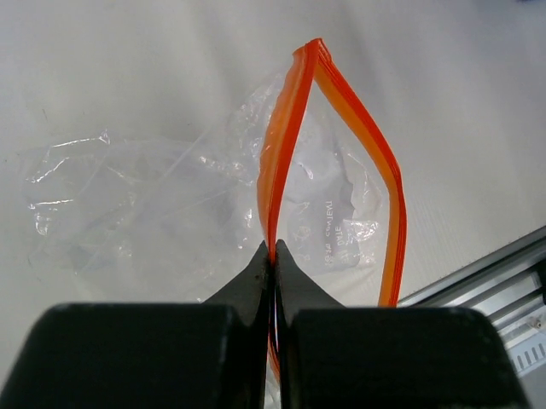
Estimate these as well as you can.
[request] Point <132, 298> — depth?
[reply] 32.6 cm
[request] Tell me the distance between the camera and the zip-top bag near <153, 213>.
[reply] 32.8 cm
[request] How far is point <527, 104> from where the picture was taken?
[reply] 41.2 cm
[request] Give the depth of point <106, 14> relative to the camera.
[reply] 32.1 cm
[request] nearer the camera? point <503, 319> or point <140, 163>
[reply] Point <140, 163>
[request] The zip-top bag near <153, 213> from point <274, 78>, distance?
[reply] 18.5 cm
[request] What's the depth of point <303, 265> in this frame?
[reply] 34.9 cm
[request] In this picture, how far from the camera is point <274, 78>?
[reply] 35.1 cm
